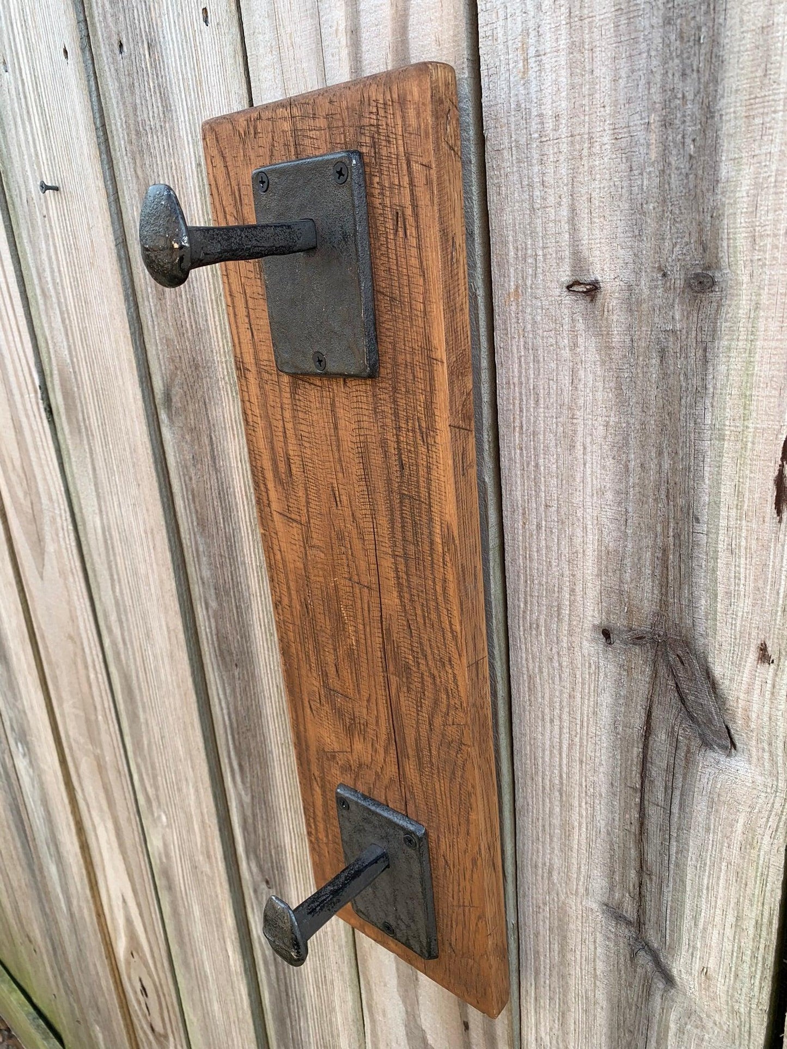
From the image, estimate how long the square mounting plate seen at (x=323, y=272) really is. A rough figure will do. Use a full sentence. The overall length of the square mounting plate seen at (x=323, y=272) works out to 10 cm.
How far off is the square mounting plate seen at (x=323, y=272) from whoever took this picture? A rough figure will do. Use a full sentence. The camera depth at the square mounting plate seen at (x=323, y=272) is 53 cm.
